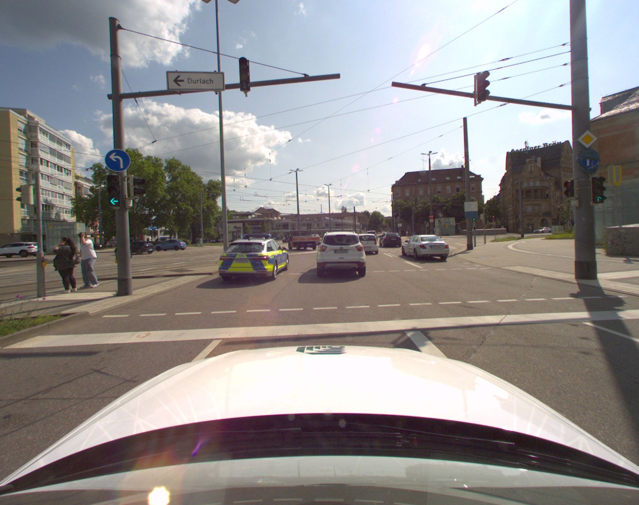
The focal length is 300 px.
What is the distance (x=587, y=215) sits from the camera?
61.2 ft

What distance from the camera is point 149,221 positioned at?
63510mm

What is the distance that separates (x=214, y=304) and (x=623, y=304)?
8.69m

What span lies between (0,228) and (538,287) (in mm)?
67985

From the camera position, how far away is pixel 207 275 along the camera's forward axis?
37.6ft

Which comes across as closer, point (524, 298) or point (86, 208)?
point (524, 298)

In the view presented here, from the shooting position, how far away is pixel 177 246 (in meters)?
37.8

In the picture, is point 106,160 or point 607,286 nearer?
point 106,160

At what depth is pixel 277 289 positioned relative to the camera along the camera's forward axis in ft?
28.1

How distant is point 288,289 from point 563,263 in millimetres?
12110

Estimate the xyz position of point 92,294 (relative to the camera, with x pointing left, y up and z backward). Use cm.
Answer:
(634, -114, -828)

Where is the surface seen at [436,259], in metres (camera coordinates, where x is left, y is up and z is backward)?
(-6.86, -0.35, -17.53)

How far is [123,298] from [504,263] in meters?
15.4

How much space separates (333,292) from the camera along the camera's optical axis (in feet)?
26.2

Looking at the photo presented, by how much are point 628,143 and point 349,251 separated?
103 ft

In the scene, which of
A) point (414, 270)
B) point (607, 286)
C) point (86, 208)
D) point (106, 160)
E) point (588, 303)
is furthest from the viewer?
point (86, 208)

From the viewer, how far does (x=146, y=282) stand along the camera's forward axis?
34.0 feet

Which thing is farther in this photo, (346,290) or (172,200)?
(172,200)

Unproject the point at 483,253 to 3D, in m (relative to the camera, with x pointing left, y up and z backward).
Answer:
(-10.63, -0.02, -19.41)

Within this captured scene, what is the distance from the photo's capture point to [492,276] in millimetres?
10505

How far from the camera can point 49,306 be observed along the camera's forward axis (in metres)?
6.97

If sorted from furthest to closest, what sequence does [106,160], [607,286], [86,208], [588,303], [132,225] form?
[132,225]
[86,208]
[607,286]
[106,160]
[588,303]

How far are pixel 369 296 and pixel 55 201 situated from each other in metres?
71.9
